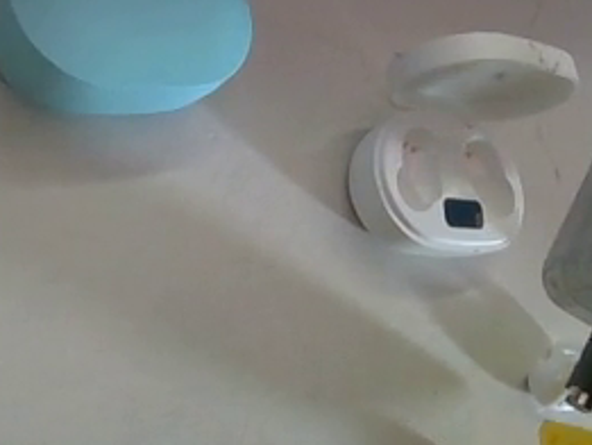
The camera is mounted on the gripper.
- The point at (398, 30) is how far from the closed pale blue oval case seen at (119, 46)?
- 4.6 inches
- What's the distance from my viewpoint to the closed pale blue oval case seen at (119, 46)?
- 7.4 inches
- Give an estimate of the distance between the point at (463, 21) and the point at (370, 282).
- 4.2 inches
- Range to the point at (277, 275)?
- 9.0 inches
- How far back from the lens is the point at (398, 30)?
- 11.0 inches
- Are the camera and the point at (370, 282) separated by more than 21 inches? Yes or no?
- no
